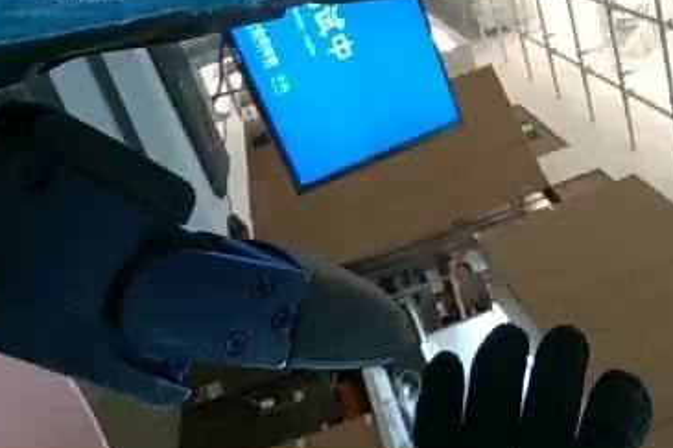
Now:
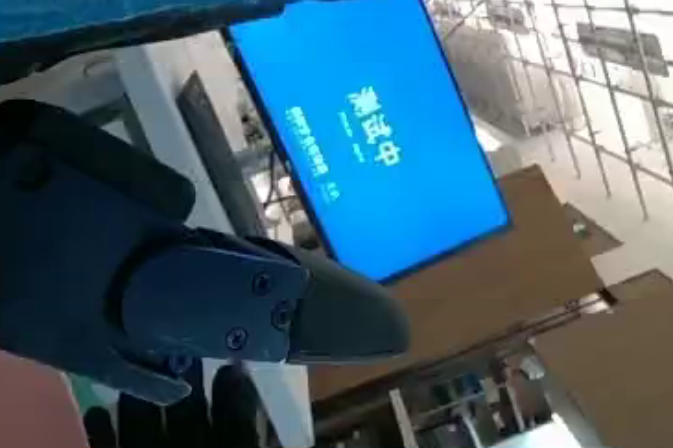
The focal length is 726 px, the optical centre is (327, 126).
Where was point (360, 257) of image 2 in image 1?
[309, 150]
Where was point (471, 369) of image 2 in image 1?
[417, 262]
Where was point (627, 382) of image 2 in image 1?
[565, 275]
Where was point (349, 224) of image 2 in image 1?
[300, 118]
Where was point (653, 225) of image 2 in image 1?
[599, 127]
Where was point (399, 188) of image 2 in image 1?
[352, 85]
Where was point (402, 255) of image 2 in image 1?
[353, 150]
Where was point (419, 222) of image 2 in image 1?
[371, 117]
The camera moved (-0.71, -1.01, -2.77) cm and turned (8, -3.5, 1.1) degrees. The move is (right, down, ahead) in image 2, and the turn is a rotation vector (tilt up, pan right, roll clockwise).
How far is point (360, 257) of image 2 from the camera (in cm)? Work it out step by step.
Match in image 1: (309, 150)
Lens distortion: small
With the camera's turn undone = (309, 150) rotated by (-8, 3.5, -1.1) degrees = (355, 253)
Shift in x = 355 - 360 = -5 px, too small to triangulate
Estimated depth ~ 132.7 cm
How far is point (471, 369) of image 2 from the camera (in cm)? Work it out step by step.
Match in image 1: (417, 262)
Lens distortion: small
With the camera's turn undone = (417, 262) rotated by (-8, 3.5, -1.1) degrees = (470, 370)
Shift in x = 470 - 471 = -1 px, too small to triangulate
Estimated depth ~ 368.4 cm
